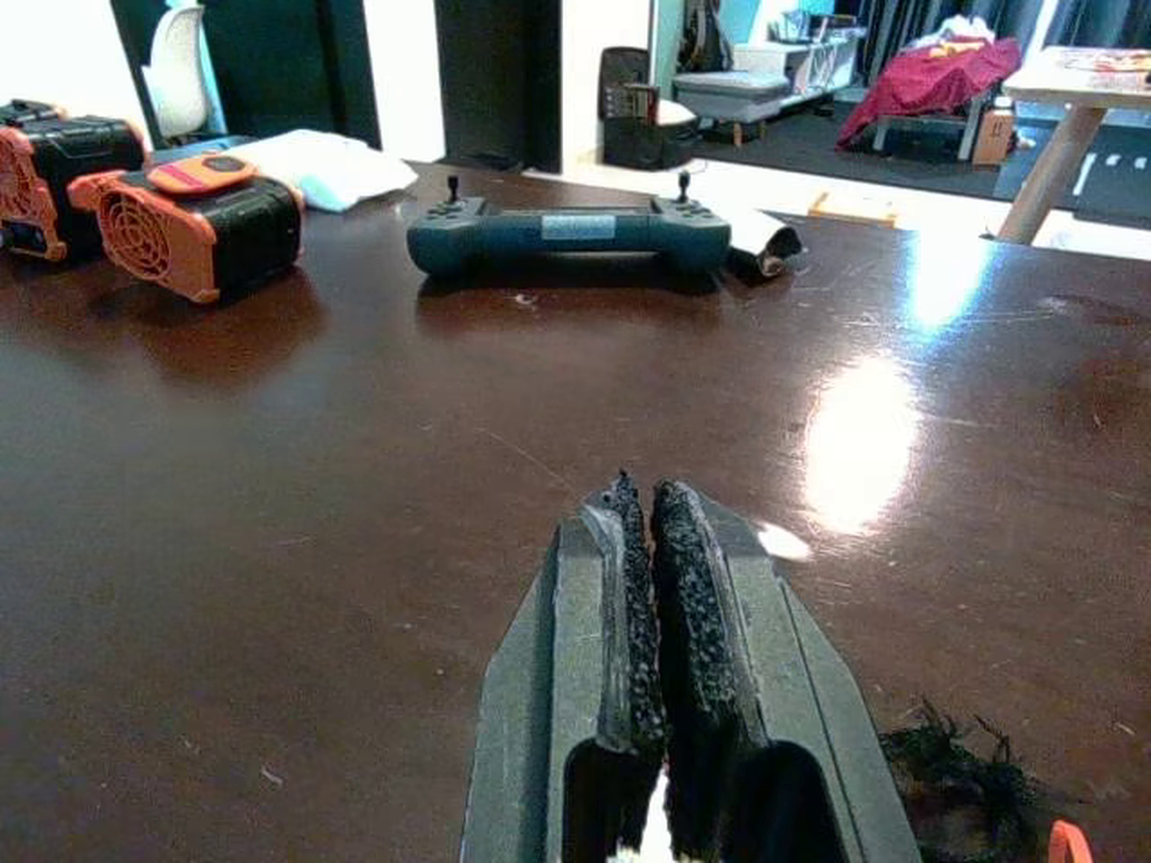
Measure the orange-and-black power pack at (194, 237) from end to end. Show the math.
Physical size: about 8.6 cm
Edges: (180, 161), (206, 302)
Apparent size = sqrt((206 - 180)^2 + (302 - 161)^2) = 143 px
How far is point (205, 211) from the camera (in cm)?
40.7
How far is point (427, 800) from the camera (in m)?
0.173
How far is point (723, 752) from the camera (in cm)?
7.0
